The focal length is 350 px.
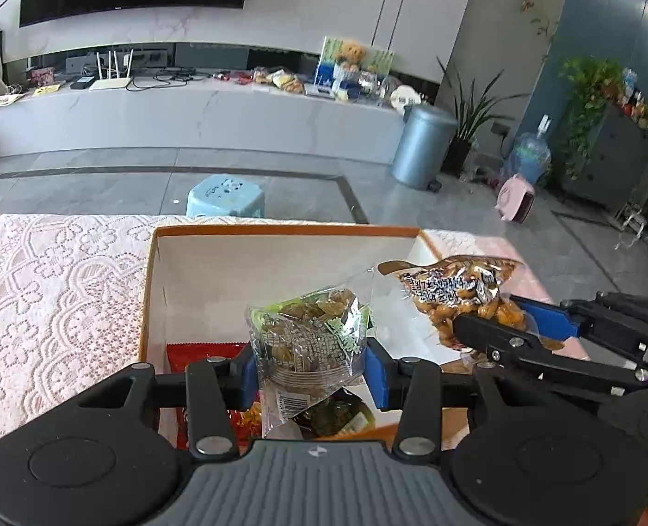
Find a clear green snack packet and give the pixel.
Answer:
(310,338)

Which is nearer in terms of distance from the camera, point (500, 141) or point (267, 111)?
point (267, 111)

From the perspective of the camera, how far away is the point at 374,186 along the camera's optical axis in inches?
63.79

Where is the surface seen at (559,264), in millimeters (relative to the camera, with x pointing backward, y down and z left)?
(-1552, 8, -1274)

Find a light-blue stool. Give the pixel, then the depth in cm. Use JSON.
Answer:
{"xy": [224, 196], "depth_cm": 103.2}

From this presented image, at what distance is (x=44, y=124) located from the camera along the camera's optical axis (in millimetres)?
1187

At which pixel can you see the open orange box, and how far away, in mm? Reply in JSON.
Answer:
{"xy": [268, 230], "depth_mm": 343}

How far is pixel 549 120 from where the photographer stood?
6.274 ft

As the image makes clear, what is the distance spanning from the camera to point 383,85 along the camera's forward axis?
65.98 inches

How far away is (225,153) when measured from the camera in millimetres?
1559

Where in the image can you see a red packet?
(204, 352)

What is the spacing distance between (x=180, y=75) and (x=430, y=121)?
1.27 meters

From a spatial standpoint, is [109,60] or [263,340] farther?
[109,60]

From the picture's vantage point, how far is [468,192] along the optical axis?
1864 mm

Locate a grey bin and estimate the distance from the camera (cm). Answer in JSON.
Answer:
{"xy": [423, 146], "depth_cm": 157.6}

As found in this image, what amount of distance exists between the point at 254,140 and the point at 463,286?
160.4cm

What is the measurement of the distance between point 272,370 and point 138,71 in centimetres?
183.4

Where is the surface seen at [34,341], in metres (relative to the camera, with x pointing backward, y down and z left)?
(-0.286, 0.090, 0.333)

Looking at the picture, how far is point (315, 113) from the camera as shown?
5.137 ft

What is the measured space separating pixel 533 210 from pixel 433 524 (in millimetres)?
2412

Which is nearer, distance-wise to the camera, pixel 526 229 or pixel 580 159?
pixel 526 229

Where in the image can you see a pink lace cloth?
[37, 286]

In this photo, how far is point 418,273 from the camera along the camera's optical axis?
20.1 cm
